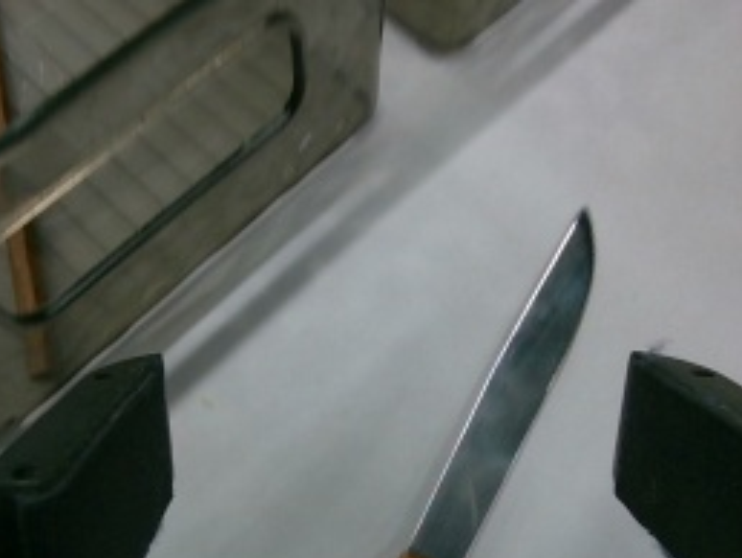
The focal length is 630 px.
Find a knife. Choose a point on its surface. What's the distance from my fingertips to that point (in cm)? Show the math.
Where the fingertips would meet: pixel (398, 387), depth: about 11.4 cm
Knife: pixel (507, 401), depth: about 16.0 cm
Forward = object depth - fingertip depth = 16.0 - 11.4 = 4.6 cm
Right of the fingertips: about 3.2 cm
Down from the fingertips: about 0.7 cm
Straight-line distance = sqrt(forward^2 + right^2 + down^2) = sqrt(4.6^2 + 3.2^2 + 0.7^2) = 5.6 cm
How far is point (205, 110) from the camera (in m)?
0.187
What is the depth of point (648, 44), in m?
0.198
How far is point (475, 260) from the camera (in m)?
0.174
